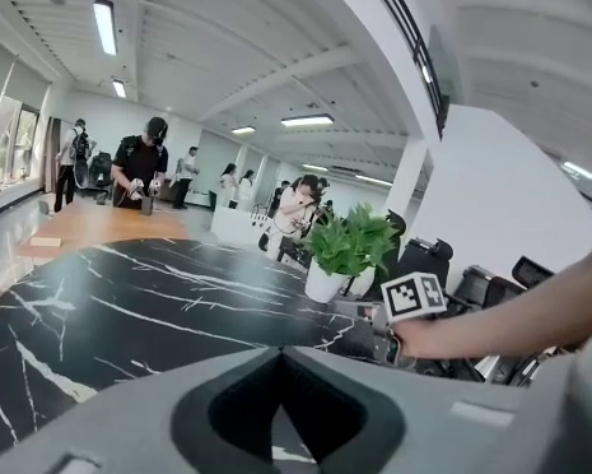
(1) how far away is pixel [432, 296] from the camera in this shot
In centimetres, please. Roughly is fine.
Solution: 26
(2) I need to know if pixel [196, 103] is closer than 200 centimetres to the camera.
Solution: No.
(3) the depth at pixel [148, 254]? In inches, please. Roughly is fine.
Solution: 16
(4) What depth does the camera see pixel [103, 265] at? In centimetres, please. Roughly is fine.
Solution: 29
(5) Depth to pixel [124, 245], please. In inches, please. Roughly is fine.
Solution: 15
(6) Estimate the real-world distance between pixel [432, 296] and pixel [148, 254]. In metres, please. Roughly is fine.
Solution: 0.60
